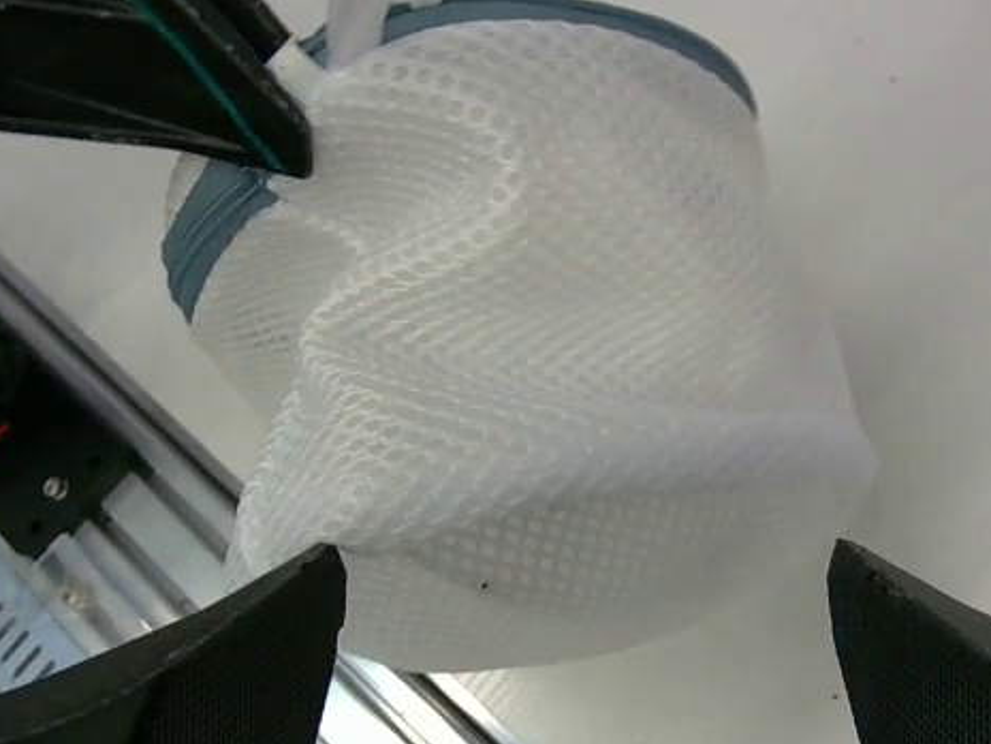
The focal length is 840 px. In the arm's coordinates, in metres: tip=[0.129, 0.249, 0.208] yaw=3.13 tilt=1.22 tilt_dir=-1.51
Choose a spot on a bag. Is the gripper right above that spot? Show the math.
Bag: at (532, 347)
Spot straight below the gripper: (602, 583)
Error right in the image: about -0.007 m
Error up in the image: about 0.038 m
Image right, in the arm's axes = (cos(yaw), sin(yaw)) = (cos(3.13), sin(3.13)) = (-1.000, 0.012)
Image up, in the arm's axes = (-sin(yaw), cos(yaw)) = (-0.012, -1.000)
Move = error right * image right + error up * image up = -0.007 * (-1.000, 0.012) + 0.038 * (-0.012, -1.000) = (0.007, -0.038) m
Goal = tip + move = (0.129, 0.249) + (0.007, -0.038) = (0.136, 0.211) m
Length of the move = sqrt(0.007^2 + (-0.038)^2) = 0.039 m
Lined up (within 0.02 m)? 0.039 >= 0.02, so no
